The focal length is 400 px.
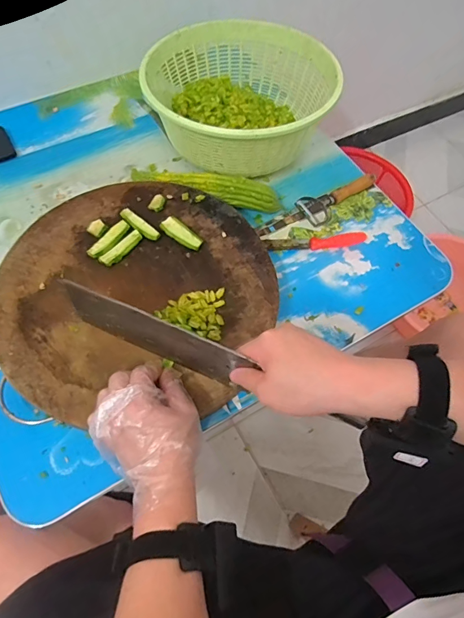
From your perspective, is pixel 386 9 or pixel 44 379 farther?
pixel 386 9

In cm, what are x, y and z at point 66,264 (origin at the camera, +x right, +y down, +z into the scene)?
(-20.9, -5.6, 50.8)

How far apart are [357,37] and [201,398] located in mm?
1317

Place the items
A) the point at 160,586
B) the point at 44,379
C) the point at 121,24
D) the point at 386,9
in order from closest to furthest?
1. the point at 160,586
2. the point at 44,379
3. the point at 121,24
4. the point at 386,9

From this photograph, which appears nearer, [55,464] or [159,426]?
[159,426]

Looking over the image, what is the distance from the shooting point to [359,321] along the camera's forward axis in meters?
0.550

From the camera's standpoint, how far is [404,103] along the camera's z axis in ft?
4.486

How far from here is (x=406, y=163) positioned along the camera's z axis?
133.7cm

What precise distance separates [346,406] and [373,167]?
105.1 cm

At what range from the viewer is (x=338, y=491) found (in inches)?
34.84

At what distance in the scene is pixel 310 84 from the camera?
65.8 cm

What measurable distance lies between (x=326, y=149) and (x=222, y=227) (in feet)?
0.906

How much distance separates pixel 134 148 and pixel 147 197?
0.166 metres

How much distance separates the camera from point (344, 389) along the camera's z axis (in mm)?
305

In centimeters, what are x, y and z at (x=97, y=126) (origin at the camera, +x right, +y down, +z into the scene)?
(-23.2, -31.5, 69.1)

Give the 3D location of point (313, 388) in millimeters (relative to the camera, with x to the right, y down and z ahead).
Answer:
(64, 62, 315)

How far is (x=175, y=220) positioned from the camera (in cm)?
53.6

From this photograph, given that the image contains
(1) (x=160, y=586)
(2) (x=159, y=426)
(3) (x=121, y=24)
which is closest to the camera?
(1) (x=160, y=586)

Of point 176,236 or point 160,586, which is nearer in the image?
point 160,586

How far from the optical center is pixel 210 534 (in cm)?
36.3

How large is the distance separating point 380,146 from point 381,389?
128.8 cm

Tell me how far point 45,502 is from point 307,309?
0.387 m

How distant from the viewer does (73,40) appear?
0.674 meters
